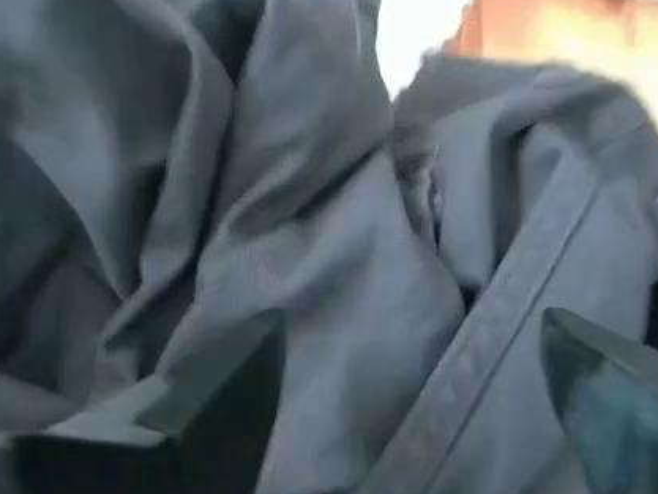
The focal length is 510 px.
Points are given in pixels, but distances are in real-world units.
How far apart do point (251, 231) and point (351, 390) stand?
4.9 cm

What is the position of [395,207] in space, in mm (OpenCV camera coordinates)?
(18, -11, 139)

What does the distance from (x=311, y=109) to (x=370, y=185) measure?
2.6 cm

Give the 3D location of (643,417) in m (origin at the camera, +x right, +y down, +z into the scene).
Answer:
(0.045, 0.025, 0.070)

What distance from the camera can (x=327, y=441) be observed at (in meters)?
0.126

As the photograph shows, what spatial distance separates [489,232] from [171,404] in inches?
4.07

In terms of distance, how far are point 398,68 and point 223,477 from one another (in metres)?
0.199

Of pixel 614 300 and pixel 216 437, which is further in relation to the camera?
pixel 614 300

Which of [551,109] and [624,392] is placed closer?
[624,392]

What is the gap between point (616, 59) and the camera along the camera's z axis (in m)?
0.249

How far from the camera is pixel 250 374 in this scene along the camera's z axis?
0.083 m

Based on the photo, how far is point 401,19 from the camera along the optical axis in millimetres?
234

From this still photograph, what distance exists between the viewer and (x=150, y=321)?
14.2 centimetres

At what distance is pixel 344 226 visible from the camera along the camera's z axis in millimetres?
137

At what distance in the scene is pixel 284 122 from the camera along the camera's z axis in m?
0.136

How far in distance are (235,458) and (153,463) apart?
1.01 inches

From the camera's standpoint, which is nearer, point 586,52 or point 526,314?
point 526,314

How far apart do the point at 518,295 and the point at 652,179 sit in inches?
2.95

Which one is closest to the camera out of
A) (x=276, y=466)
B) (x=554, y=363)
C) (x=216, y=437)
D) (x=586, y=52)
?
(x=216, y=437)

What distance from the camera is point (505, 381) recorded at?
0.128 m

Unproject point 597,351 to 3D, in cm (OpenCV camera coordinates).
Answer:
(4.4, 1.7, 8.0)

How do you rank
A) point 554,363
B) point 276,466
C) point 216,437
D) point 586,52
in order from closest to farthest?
1. point 216,437
2. point 554,363
3. point 276,466
4. point 586,52

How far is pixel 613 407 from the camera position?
0.252 feet
